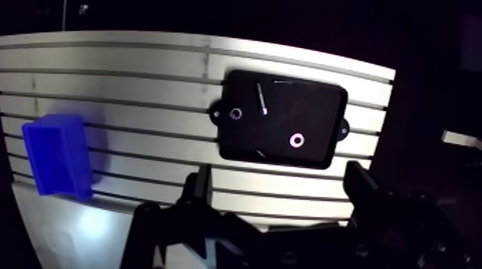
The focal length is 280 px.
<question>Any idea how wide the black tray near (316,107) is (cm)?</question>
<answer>approximately 15.1 cm</answer>
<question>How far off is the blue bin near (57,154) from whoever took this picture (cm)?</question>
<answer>approximately 48.1 cm</answer>
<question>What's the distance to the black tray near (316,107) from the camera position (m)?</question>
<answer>approximately 0.443 m</answer>
